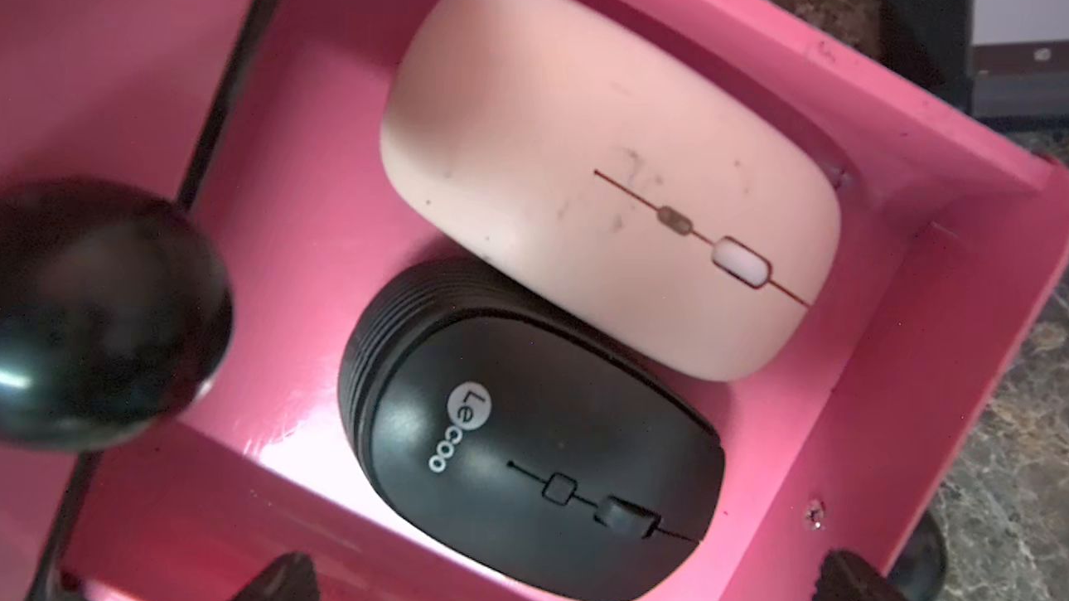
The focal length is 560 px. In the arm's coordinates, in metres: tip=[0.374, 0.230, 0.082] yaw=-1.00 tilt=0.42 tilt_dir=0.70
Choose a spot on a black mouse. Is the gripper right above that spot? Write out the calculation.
Black mouse: at (521, 441)
Going straight down, the gripper lands at: (572, 487)
Offset right in the image: about -0.012 m
Offset up in the image: about 0.010 m
Image right, in the arm's axes = (cos(yaw), sin(yaw)) = (cos(-1.00), sin(-1.00)) = (0.540, -0.841)
Image up, in the arm's axes = (-sin(yaw), cos(yaw)) = (0.841, 0.540)
Move = offset right * image right + offset up * image up = -0.012 * (0.540, -0.841) + 0.010 * (0.841, 0.540) = (0.002, 0.015) m
New position = tip + move = (0.374, 0.230) + (0.002, 0.015) = (0.376, 0.245) m
Distance to move = sqrt(0.002^2 + 0.015^2) = 0.015 m
Lined up (within 0.02 m)? 0.015 < 0.02, so yes
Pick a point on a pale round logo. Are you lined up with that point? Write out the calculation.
Pale round logo: at (471, 399)
Going straight down, the gripper lands at: (572, 487)
Offset right in the image: about -0.022 m
Offset up in the image: about 0.019 m
Image right, in the arm's axes = (cos(yaw), sin(yaw)) = (cos(-1.00), sin(-1.00)) = (0.540, -0.841)
Image up, in the arm's axes = (-sin(yaw), cos(yaw)) = (0.841, 0.540)
Move = offset right * image right + offset up * image up = -0.022 * (0.540, -0.841) + 0.019 * (0.841, 0.540) = (0.004, 0.029) m
New position = tip + move = (0.374, 0.230) + (0.004, 0.029) = (0.378, 0.259) m
Distance to move = sqrt(0.004^2 + 0.029^2) = 0.029 m
Lined up (within 0.02 m)? 0.029 >= 0.02, so no
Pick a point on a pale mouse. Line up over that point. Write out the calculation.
Pale mouse: at (560, 144)
Going straight down, the gripper lands at: (572, 487)
Offset right in the image: about -0.003 m
Offset up in the image: about 0.073 m
Image right, in the arm's axes = (cos(yaw), sin(yaw)) = (cos(-1.00), sin(-1.00)) = (0.540, -0.841)
Image up, in the arm's axes = (-sin(yaw), cos(yaw)) = (0.841, 0.540)
Move = offset right * image right + offset up * image up = -0.003 * (0.540, -0.841) + 0.073 * (0.841, 0.540) = (0.060, 0.042) m
New position = tip + move = (0.374, 0.230) + (0.060, 0.042) = (0.434, 0.272) m
Distance to move = sqrt(0.060^2 + 0.042^2) = 0.073 m
Lined up before the move (within 0.02 m)? 0.073 >= 0.02, so no
